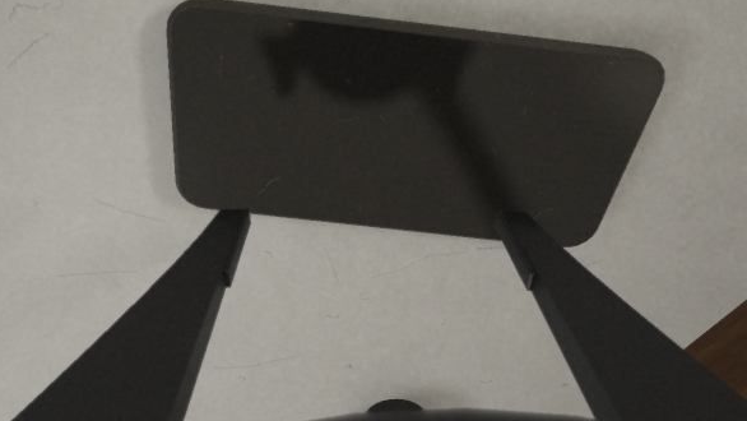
Aligning the TCP with the phone seen at (399, 120) requires a shift to the right.
The off-center distance of the spot at pixel (734, 209) from the gripper centerline is 13.9 centimeters right.
